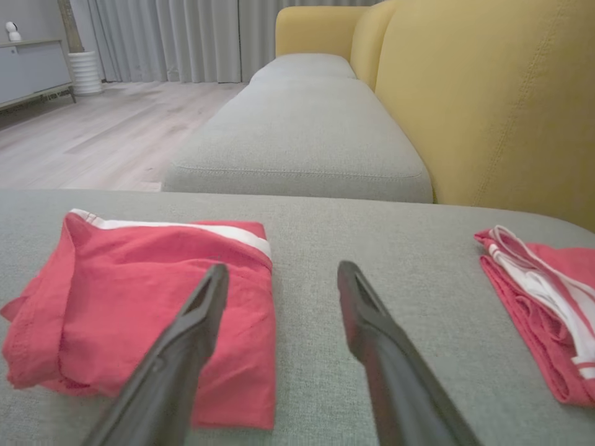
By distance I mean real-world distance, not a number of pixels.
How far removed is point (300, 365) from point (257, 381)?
42 millimetres

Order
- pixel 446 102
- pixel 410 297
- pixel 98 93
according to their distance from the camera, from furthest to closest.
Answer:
pixel 98 93 > pixel 446 102 > pixel 410 297

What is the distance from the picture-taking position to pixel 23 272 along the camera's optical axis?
259 millimetres

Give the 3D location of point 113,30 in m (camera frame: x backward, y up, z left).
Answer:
(-3.292, 2.091, 1.999)

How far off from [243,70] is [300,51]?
112.6 centimetres

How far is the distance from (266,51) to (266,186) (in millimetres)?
3297

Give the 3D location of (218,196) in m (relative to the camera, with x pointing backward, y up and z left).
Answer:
(-0.418, 0.037, 0.109)

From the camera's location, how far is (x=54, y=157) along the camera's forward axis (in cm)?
155.8

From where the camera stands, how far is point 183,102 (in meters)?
2.65

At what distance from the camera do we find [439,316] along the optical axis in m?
0.24

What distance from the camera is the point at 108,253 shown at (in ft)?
0.69

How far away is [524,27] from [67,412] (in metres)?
0.67

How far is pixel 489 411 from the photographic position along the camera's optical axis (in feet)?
0.60

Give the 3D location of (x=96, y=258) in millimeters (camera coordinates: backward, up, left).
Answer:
(-206, -25, 142)

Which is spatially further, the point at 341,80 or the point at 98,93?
the point at 98,93

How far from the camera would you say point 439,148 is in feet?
2.16

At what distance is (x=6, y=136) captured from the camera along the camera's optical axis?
72.28 inches

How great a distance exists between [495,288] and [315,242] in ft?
0.55

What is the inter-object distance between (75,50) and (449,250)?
3.81 meters

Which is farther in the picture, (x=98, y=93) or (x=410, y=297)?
(x=98, y=93)

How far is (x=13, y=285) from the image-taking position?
245 millimetres

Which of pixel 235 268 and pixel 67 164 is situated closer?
pixel 235 268

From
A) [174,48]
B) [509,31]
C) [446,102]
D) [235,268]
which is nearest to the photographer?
[235,268]
